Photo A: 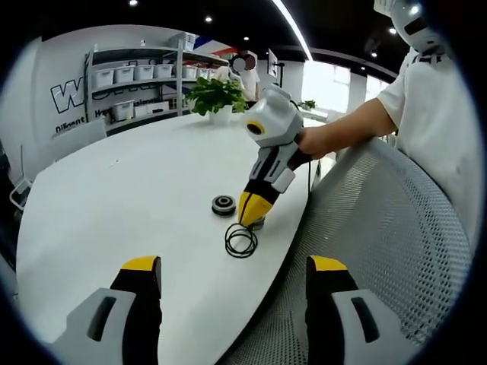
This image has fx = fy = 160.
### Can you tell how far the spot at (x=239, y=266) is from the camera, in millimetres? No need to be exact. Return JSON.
{"result_mm": 196}

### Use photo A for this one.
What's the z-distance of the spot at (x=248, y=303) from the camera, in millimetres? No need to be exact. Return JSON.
{"result_mm": 151}

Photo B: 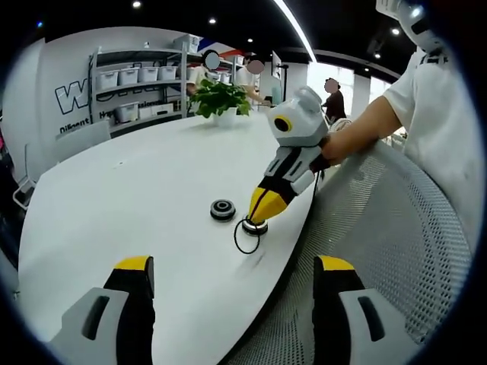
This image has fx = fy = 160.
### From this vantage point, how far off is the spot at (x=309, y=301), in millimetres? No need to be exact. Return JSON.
{"result_mm": 145}

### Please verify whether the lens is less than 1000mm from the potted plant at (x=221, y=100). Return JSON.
{"result": true}

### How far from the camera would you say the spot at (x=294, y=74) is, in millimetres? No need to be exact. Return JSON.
{"result_mm": 4517}

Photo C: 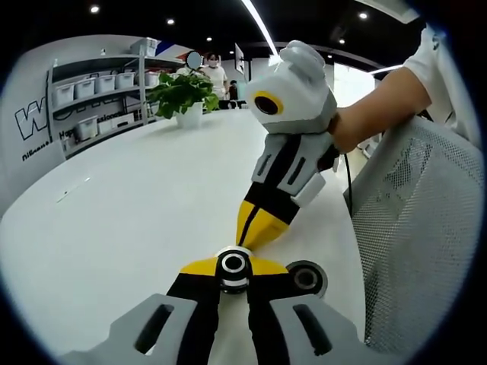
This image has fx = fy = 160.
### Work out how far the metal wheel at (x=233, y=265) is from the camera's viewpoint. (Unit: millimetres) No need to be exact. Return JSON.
{"result_mm": 124}

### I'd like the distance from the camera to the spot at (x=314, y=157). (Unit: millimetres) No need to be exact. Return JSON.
{"result_mm": 122}

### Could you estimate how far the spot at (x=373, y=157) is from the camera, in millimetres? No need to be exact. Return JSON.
{"result_mm": 198}

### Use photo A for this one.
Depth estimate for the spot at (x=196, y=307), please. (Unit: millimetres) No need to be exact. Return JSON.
{"result_mm": 140}

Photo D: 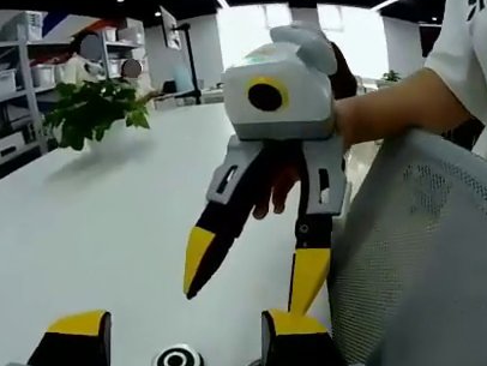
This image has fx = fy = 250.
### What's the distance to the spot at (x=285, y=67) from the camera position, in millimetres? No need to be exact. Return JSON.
{"result_mm": 145}

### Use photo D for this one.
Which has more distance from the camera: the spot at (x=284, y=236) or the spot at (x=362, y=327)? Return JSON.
{"result": "spot at (x=284, y=236)"}

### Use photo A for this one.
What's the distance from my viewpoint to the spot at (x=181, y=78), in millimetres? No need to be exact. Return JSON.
{"result_mm": 2227}

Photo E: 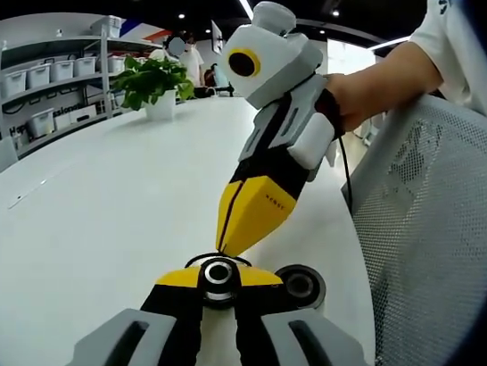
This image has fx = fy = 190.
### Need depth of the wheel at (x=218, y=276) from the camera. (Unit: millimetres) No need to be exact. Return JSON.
{"result_mm": 124}

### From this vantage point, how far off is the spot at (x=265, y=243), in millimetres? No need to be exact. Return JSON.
{"result_mm": 173}

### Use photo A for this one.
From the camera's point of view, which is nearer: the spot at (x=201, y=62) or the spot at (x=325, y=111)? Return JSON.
{"result": "spot at (x=201, y=62)"}

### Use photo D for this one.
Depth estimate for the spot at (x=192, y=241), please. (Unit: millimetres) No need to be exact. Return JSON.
{"result_mm": 168}

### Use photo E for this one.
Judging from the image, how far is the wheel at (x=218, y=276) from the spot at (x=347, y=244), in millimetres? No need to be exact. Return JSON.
{"result_mm": 134}

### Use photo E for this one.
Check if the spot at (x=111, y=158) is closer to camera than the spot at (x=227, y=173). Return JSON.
{"result": false}

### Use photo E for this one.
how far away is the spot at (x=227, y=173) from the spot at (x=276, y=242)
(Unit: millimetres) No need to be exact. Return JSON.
{"result_mm": 152}

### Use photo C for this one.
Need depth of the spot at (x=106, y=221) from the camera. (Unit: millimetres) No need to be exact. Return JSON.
{"result_mm": 175}

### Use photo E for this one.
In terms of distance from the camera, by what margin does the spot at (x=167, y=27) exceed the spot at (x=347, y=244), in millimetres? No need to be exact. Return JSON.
{"result_mm": 2949}

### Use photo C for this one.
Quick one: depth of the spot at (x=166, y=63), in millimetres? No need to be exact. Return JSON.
{"result_mm": 2171}

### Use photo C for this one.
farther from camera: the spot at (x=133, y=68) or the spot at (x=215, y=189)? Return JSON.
{"result": "spot at (x=133, y=68)"}

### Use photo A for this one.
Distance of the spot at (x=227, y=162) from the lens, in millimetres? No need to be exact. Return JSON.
{"result_mm": 462}

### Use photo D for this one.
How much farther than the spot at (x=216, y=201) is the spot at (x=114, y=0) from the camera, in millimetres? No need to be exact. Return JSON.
{"result_mm": 3183}

